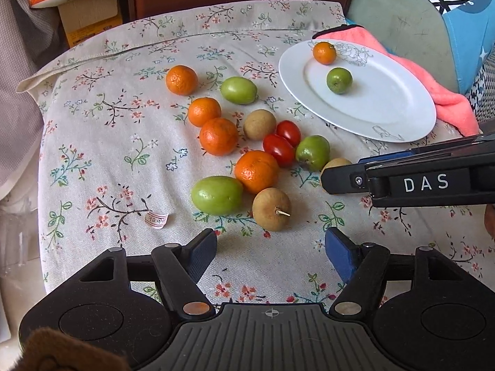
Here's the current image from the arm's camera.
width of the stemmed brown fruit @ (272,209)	2.6cm
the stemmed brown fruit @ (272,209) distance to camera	16.2cm
